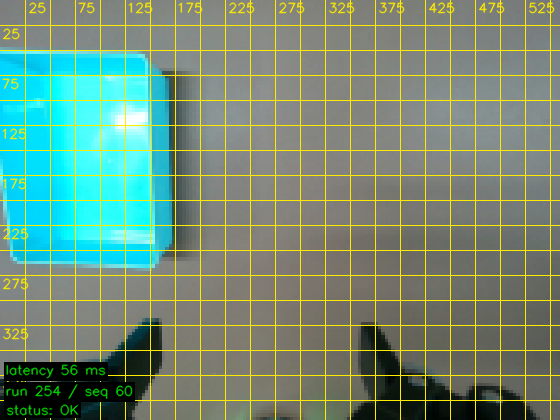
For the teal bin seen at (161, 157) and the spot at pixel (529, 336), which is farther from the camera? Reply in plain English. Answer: Out of the teal bin seen at (161, 157) and the spot at pixel (529, 336), the one further from the camera is the spot at pixel (529, 336).
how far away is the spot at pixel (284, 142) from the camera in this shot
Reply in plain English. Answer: The camera is separated from the spot at pixel (284, 142) by 594 mm.
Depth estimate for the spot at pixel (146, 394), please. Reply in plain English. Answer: The spot at pixel (146, 394) has a depth from the camera of 700 mm.
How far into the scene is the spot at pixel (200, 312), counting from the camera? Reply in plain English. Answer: The camera is separated from the spot at pixel (200, 312) by 660 mm.
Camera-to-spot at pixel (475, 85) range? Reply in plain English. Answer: Relative to the camera, the spot at pixel (475, 85) sits at a depth of 566 mm.
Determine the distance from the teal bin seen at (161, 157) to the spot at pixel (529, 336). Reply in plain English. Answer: The Euclidean distance from the teal bin seen at (161, 157) to the spot at pixel (529, 336) measures 759 mm.
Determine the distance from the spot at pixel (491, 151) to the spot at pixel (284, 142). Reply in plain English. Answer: Between the spot at pixel (491, 151) and the spot at pixel (284, 142), the distance is 360 mm.
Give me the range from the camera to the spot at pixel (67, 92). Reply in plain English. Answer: The depth of the spot at pixel (67, 92) is 589 mm.
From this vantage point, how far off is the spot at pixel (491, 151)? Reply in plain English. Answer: The distance between the camera and the spot at pixel (491, 151) comes out to 586 mm.
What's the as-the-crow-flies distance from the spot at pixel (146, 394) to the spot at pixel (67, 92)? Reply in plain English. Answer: Measured point to point, the spot at pixel (146, 394) and the spot at pixel (67, 92) are 606 mm apart.
